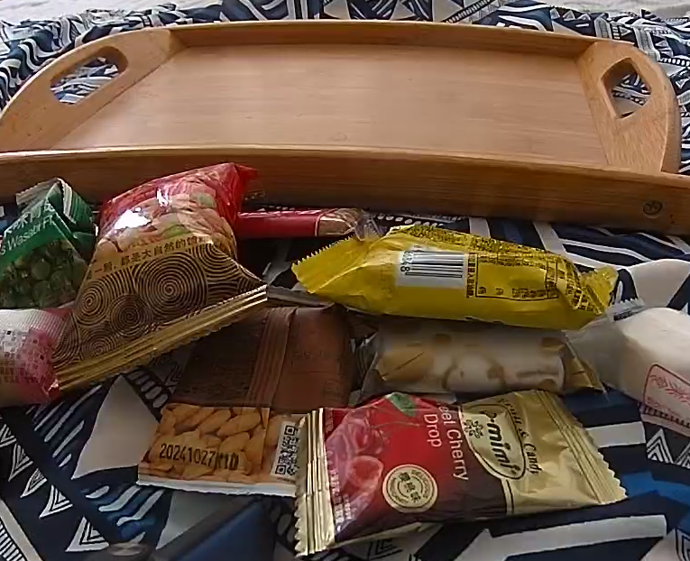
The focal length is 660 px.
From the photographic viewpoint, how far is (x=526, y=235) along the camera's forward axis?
253 mm

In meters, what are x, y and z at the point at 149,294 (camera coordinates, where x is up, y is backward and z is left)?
(-0.003, -0.173, 0.052)

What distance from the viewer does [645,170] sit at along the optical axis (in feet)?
0.83

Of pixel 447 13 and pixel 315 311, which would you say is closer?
pixel 315 311

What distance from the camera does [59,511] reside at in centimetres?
14.9

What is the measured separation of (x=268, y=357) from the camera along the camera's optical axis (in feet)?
0.57

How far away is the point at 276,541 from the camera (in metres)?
0.14

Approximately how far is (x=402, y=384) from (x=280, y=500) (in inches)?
1.84

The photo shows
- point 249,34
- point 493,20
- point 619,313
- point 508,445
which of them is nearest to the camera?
point 508,445

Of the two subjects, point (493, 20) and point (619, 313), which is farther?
point (493, 20)

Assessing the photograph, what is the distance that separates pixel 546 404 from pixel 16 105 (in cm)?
32.4

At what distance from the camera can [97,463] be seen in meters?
0.16

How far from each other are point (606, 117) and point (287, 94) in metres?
0.18

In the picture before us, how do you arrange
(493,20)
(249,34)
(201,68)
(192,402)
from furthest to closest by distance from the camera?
(493,20) → (249,34) → (201,68) → (192,402)

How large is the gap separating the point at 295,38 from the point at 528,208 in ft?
0.93

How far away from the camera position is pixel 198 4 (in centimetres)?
70.0

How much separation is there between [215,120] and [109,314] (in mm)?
203

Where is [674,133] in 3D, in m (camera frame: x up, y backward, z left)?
(0.067, -0.263, -0.139)

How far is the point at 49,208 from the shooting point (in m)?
0.21

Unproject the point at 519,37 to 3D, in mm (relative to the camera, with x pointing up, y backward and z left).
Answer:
(172, -438, -115)

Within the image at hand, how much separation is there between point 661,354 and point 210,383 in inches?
4.60

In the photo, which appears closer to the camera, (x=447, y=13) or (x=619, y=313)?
(x=619, y=313)

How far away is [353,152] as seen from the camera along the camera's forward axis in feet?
0.85
